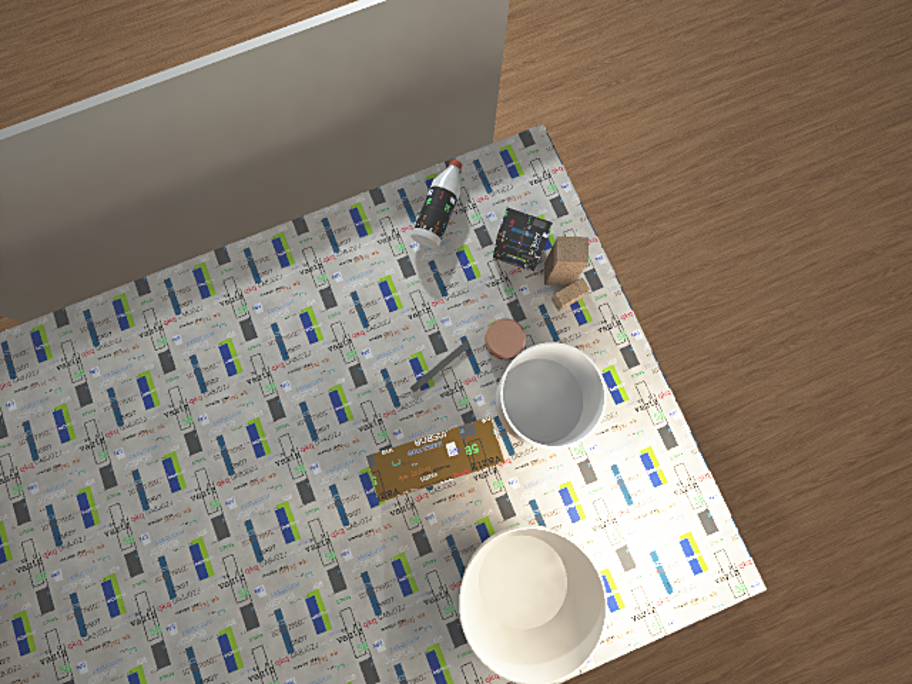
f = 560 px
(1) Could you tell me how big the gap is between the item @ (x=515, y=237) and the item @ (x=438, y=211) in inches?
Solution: 4.5
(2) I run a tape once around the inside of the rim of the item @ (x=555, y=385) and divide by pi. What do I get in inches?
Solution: 7.3
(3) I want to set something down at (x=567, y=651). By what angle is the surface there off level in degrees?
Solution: 80
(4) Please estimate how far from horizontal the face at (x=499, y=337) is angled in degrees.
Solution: 0
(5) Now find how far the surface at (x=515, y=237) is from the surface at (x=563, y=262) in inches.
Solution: 4.3
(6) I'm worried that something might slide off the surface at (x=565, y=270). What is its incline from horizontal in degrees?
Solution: 90
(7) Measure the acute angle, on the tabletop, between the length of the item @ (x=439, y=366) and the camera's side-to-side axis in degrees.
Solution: 40
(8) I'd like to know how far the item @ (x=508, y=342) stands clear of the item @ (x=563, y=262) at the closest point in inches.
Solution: 4.4
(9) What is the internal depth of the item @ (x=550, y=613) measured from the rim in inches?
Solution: 6.2
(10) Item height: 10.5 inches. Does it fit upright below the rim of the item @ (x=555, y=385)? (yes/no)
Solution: no
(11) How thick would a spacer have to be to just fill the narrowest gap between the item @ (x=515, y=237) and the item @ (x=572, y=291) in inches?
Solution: 2.9
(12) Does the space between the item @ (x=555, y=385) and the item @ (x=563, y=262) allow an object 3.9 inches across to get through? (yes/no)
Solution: yes
